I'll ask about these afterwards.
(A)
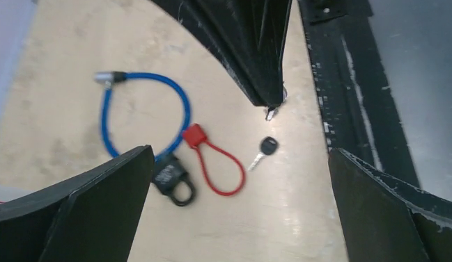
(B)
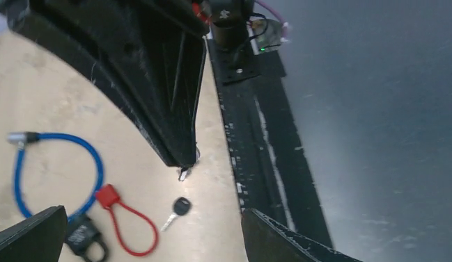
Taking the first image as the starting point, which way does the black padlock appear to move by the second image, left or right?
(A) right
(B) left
B
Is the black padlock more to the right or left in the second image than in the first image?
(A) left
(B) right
A
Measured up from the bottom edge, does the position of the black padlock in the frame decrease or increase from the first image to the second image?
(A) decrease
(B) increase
A
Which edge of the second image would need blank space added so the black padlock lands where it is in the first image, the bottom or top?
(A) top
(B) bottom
B
